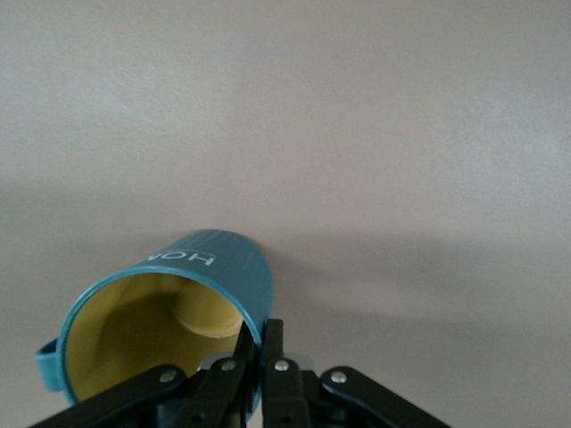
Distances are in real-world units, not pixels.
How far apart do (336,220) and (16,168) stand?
0.684 feet

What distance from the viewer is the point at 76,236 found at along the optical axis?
0.225 metres

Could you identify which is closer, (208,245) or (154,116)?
(208,245)

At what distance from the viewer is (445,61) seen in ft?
0.701

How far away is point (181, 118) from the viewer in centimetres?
21.6

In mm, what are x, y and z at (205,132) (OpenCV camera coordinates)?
(-52, -52, 217)

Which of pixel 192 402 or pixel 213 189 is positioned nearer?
pixel 192 402

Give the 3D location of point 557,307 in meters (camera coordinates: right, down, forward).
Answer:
(0.186, 0.063, 0.236)

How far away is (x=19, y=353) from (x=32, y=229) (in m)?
0.088

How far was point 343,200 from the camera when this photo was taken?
224mm

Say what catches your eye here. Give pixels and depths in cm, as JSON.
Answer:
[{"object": "cup", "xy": [169, 316], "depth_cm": 21.8}]

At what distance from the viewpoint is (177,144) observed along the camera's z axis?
0.218 meters

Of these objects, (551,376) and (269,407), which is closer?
(269,407)

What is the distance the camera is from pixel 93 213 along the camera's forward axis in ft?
0.732

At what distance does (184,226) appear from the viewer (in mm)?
225

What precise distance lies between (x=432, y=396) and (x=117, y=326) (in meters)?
0.214

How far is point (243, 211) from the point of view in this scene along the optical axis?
22.4cm

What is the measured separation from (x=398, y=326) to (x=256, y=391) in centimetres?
13.7
